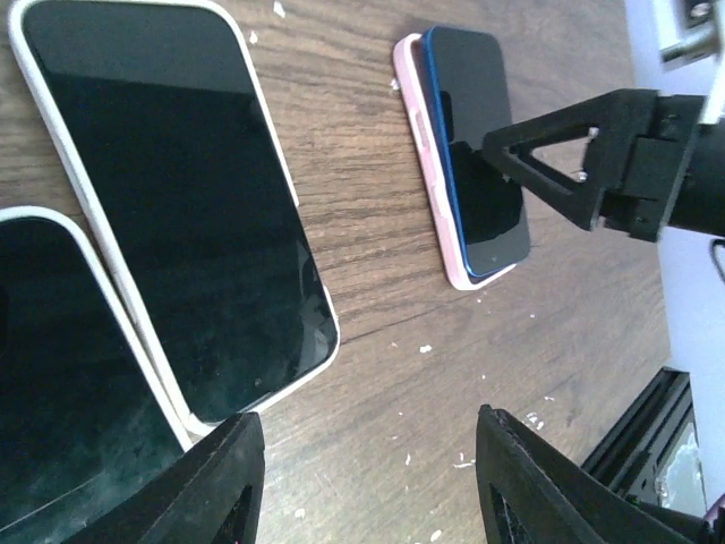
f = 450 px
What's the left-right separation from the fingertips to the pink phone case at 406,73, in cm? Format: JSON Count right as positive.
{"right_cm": 2.1}

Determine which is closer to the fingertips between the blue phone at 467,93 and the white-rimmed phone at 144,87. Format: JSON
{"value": "white-rimmed phone"}

